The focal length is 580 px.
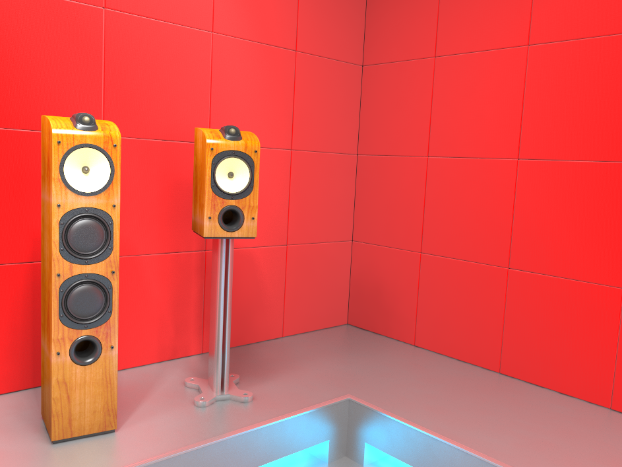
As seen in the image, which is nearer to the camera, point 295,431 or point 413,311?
point 295,431

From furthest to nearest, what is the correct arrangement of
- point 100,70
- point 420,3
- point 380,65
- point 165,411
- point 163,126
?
point 380,65 > point 420,3 > point 163,126 > point 100,70 > point 165,411

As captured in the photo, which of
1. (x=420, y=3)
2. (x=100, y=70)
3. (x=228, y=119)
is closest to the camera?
(x=100, y=70)

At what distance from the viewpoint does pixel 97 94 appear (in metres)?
2.33

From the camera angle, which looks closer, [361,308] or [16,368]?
[16,368]

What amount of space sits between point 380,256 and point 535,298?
3.02ft

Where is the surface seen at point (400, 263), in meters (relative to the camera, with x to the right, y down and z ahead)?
(0.48, 0.16, 3.17)

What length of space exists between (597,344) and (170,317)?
6.05ft

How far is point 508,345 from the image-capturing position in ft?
8.90

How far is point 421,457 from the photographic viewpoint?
6.91 ft

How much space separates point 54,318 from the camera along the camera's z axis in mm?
1819

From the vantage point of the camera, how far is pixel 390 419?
7.25 ft

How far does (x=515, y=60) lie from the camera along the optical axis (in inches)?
104

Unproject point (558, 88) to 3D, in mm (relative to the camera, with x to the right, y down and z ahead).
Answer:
(1055, -616, 2494)

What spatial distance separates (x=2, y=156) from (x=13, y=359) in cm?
77

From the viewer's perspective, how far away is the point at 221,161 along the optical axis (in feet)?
7.00

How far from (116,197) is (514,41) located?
1.87 meters

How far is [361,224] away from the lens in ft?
11.1

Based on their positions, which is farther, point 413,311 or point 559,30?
point 413,311

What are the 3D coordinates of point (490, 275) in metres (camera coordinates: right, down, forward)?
(0.85, 0.20, 2.77)

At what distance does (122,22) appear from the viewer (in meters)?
2.37

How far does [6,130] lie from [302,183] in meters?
1.46

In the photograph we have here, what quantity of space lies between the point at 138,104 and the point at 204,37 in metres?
0.45
